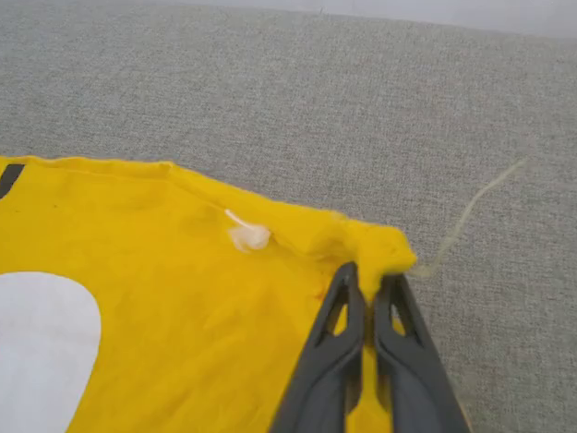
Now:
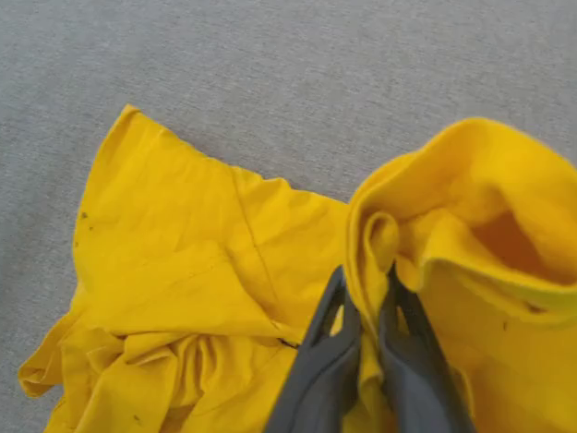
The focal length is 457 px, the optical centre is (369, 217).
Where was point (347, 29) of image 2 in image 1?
[21, 100]
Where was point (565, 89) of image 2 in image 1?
[303, 138]
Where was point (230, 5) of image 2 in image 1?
out of view
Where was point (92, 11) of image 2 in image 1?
out of view
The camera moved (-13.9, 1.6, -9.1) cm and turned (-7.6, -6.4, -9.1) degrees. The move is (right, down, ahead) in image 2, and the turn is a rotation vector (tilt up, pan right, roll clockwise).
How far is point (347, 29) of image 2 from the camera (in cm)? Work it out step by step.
Same point in image 1: (21, 100)
Lens distortion: too large to triangulate
Depth by eye ≈ 35.9 cm
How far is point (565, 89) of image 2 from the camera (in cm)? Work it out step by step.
Same point in image 1: (303, 138)
Lens distortion: small
Corrected for the turn = (303, 138) rotated by (7.6, 6.4, 9.1) degrees = (372, 69)
Shift in x = 372 - 565 = -193 px
Pixels from centre = 372 - 369 = 3 px
Depth = (focal length * move right - pixels from centre * move ahead) / shift = (457 * (-13.9) - 3 * (-9.1)) / (-193) = (-6352.3 - (-27.3)) / (-193) = -6325 / (-193) = 32.8 cm
